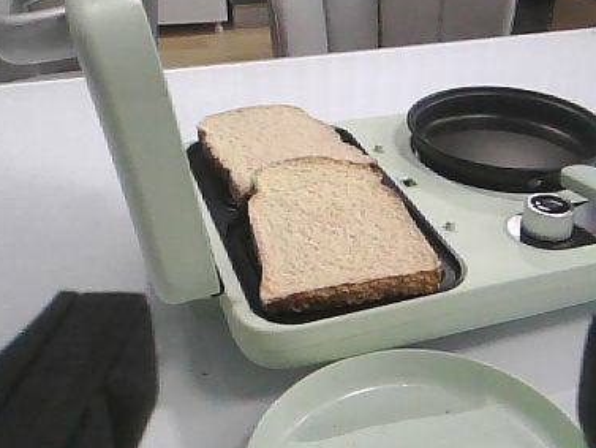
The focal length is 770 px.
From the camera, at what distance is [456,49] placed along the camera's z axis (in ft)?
3.292

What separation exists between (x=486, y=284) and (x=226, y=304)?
155mm

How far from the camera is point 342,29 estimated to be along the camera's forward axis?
4.743 ft

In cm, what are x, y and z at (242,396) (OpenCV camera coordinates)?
(-3.2, 10.1, 46.9)

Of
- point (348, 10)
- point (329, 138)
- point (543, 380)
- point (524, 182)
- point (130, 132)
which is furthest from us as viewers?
point (348, 10)

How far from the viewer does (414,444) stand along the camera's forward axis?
1.414ft

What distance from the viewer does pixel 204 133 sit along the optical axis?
61.1cm

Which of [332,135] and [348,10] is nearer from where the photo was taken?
[332,135]

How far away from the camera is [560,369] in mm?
484

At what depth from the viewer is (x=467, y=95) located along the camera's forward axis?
67.1 centimetres

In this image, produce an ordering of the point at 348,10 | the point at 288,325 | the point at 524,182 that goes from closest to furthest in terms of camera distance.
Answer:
1. the point at 288,325
2. the point at 524,182
3. the point at 348,10

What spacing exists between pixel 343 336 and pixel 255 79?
525mm

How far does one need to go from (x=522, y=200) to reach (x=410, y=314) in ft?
0.496

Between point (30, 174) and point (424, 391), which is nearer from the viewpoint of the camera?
point (424, 391)

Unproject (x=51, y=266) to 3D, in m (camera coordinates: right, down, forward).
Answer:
(-0.178, 0.030, 0.590)

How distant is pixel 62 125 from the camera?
0.799 meters

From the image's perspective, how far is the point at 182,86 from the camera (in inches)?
34.96

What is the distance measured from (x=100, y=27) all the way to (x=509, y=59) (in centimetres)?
74.8

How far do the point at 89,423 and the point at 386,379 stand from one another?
1.282 feet

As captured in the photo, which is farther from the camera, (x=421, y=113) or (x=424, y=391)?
(x=421, y=113)

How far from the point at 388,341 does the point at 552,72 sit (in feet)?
1.975

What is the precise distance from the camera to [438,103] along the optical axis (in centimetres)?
65.7

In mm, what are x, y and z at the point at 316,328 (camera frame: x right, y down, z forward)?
(11, 58, 435)
